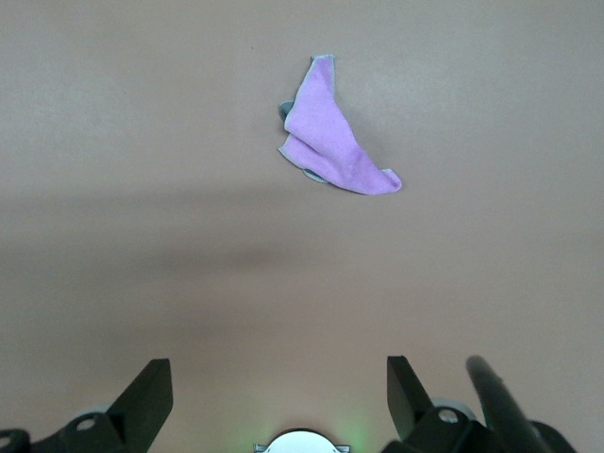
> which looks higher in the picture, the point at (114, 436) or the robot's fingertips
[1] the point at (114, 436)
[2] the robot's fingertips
2
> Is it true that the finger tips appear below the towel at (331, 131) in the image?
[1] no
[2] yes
2
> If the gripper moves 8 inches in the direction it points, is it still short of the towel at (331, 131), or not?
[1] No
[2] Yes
2
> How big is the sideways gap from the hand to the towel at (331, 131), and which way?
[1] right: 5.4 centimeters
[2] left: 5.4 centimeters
1
